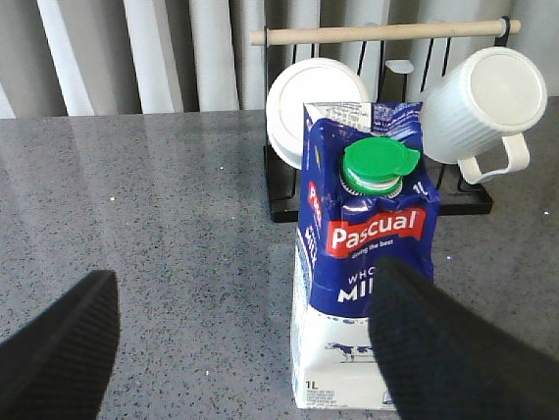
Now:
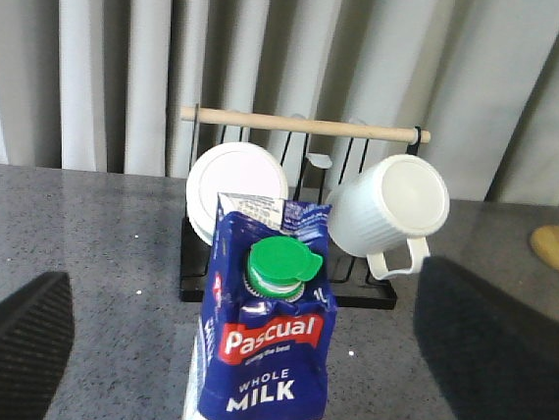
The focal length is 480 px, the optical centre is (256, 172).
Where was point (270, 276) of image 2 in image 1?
[367, 174]
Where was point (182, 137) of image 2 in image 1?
[252, 67]
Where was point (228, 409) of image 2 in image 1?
[340, 300]
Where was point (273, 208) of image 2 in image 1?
[361, 112]
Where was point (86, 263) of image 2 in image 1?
[181, 196]
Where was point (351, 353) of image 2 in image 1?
[449, 258]
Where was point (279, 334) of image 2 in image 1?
[382, 229]
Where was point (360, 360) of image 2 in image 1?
[458, 263]
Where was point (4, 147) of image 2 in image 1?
[88, 100]
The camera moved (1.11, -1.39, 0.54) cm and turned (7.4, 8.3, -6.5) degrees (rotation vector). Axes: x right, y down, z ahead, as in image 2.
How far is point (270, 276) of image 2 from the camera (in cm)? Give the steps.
Match in image 1: (367, 174)
Lens distortion: small
Corrected for the turn = (367, 174) rotated by (-7.4, -8.3, 6.5) degrees = (292, 244)
Shift in y = 244 - 276 = -32 px
Pixels from centre = 244 - 172 = 72 px
Depth = (focal length × move down - pixels from centre × move ahead) / shift = (480 × (-1.39) - 72 × 0.54) / (-32) = (-667.2 - 38.88) / (-32) = -706.08 / (-32) = 22.1 cm
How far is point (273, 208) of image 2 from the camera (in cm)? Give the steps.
Match in image 1: (361, 112)
Lens distortion: small
Corrected for the turn = (361, 112) rotated by (-7.4, -8.3, 6.5) degrees = (292, 183)
Shift in y = 183 - 208 = -25 px
Pixels from centre = 183 - 172 = 11 px
Depth = (focal length × move down - pixels from centre × move ahead) / shift = (480 × (-1.39) - 11 × 0.54) / (-25) = (-667.2 - 5.94) / (-25) = -673.14 / (-25) = 26.9 cm
